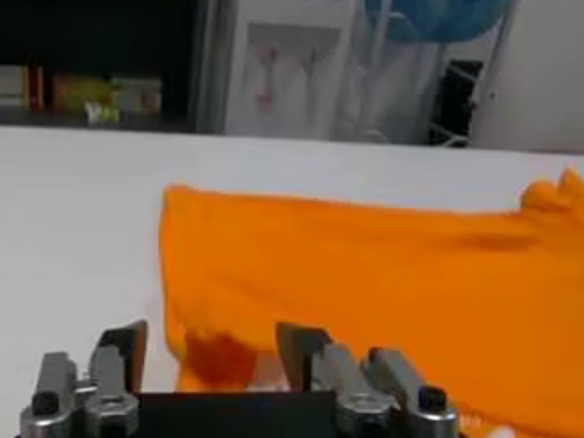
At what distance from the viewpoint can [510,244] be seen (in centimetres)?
48.6

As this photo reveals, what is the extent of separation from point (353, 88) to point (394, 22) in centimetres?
34.6

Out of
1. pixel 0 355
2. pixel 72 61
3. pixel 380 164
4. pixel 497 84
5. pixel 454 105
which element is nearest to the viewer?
pixel 0 355

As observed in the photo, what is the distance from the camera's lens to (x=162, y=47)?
5.548ft

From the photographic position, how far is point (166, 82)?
1738 millimetres

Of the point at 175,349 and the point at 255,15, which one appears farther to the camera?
the point at 255,15

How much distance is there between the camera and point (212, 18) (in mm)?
1595

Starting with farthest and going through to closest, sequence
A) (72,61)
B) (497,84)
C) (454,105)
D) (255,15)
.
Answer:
(497,84) → (454,105) → (72,61) → (255,15)

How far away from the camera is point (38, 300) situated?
1.076 ft

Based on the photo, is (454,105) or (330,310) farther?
(454,105)

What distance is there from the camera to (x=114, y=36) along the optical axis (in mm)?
1639

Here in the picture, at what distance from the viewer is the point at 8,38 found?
1558 millimetres

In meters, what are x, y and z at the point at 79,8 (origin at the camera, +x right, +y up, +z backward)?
(-0.606, 0.603, -1.575)

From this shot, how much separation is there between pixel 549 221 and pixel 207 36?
4.256ft

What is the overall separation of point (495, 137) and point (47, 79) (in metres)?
1.528

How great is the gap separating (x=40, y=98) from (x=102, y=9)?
31.3 centimetres

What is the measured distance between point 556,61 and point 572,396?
6.560ft

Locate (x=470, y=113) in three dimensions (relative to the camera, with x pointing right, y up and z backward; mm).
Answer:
(513, 312, -1814)

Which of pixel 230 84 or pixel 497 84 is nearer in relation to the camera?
pixel 230 84

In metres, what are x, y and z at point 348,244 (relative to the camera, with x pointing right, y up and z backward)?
(0.039, -0.019, -0.444)

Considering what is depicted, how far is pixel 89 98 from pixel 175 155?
1182mm

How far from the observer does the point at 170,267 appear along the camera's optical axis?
37.5 cm

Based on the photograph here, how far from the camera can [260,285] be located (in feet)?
1.234
